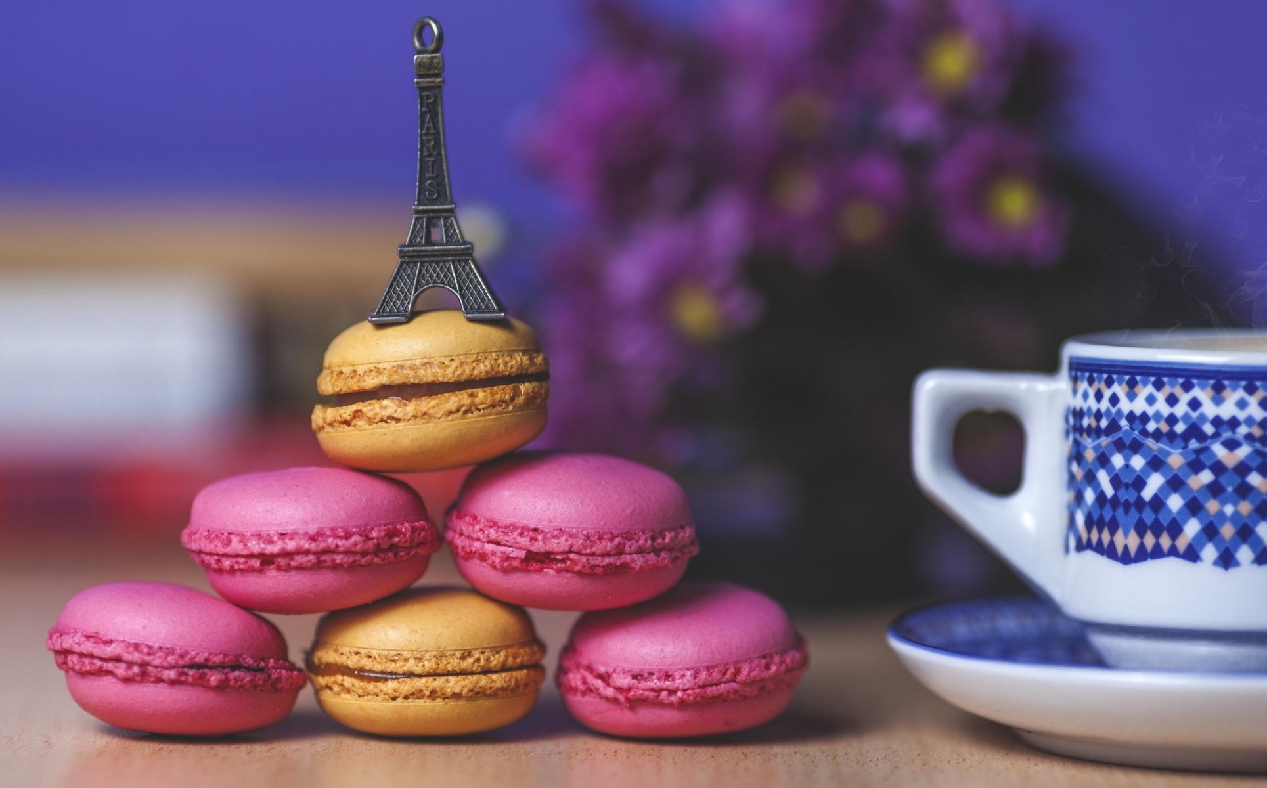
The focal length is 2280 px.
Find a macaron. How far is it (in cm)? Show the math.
Location: (173, 662)
Edges: (48, 634), (302, 687)
Apparent size = √((302 - 48)² + (687 - 634)²) = 259 px
Actual size ≈ 4.6 cm
Depth = focal length × actual size / apparent size = 2280 × 4.6 / 259 = 40.5 cm
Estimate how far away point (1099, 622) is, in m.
0.414
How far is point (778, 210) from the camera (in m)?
0.523
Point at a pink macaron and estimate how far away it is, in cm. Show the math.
Location: (571, 531)
Edges: (447, 526), (693, 536)
Apparent size = √((693 - 447)² + (536 - 526)²) = 246 px
Actual size ≈ 4.4 cm
Depth = focal length × actual size / apparent size = 2280 × 4.4 / 246 = 40.8 cm
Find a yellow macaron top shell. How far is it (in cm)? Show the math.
Location: (428, 352)
Edges: (322, 365), (540, 342)
Apparent size = √((540 - 322)² + (365 - 342)²) = 219 px
Actual size ≈ 3.9 cm
Depth = focal length × actual size / apparent size = 2280 × 3.9 / 219 = 40.6 cm
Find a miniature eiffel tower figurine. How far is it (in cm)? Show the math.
Location: (433, 209)
Edges: (426, 17), (466, 318)
Apparent size = √((466 - 426)² + (318 - 17)²) = 304 px
Actual size ≈ 5.6 cm
Depth = focal length × actual size / apparent size = 2280 × 5.6 / 304 = 42.0 cm
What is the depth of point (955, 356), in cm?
53.6
